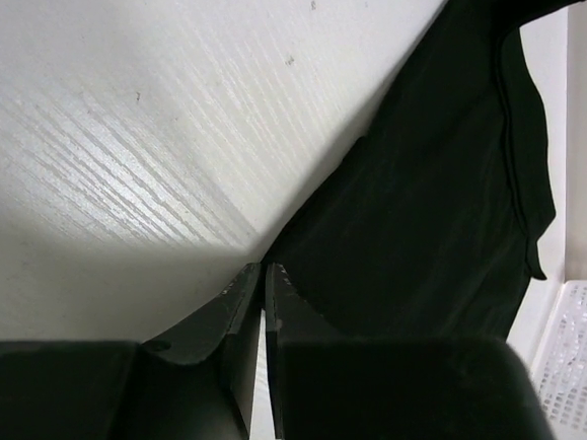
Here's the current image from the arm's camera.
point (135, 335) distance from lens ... 12.1 cm.
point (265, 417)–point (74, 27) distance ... 16.3 cm.
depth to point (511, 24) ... 26.9 cm.
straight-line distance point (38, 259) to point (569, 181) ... 72.1 cm.
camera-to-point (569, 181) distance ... 62.4 cm.
